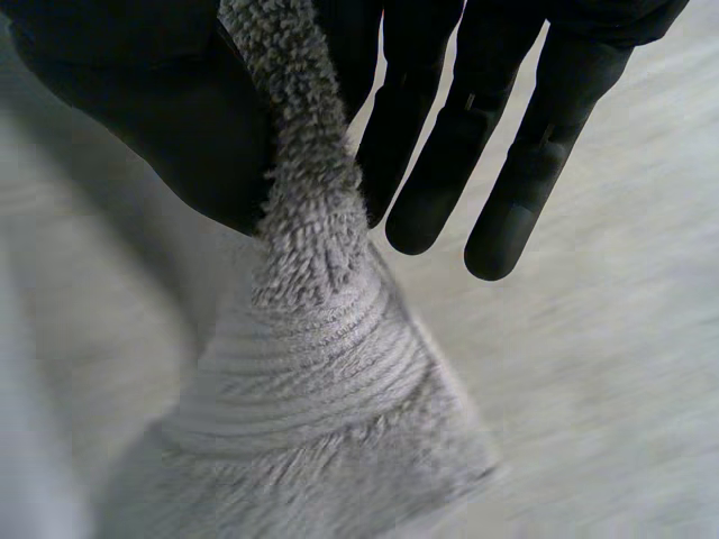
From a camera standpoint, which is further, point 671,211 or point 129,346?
point 671,211

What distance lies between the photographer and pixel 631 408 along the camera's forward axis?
569mm

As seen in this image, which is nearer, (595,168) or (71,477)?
(71,477)

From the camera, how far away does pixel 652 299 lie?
59.3 centimetres

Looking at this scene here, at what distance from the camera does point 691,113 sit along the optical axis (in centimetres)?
63.8

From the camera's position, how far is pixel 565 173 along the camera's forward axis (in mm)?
600

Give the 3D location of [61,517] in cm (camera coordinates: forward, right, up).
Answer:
(44.7, -30.0, -25.6)

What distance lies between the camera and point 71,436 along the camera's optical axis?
19.28 inches

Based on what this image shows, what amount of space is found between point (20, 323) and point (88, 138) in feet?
0.757

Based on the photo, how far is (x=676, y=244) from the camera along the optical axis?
0.608 m

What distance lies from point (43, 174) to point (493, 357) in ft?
1.944

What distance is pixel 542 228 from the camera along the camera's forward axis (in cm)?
58.7

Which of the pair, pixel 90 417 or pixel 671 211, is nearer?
pixel 90 417

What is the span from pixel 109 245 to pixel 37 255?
0.081m

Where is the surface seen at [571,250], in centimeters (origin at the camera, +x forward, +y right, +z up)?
(58.8, 28.7, 2.0)

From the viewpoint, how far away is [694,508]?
0.561 m

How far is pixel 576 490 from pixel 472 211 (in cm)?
37.3

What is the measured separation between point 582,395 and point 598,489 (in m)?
0.115

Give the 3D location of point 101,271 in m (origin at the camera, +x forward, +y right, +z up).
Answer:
(0.517, -0.298, -0.006)

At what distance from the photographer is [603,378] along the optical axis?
1.870ft

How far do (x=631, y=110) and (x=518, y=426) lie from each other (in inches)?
18.50
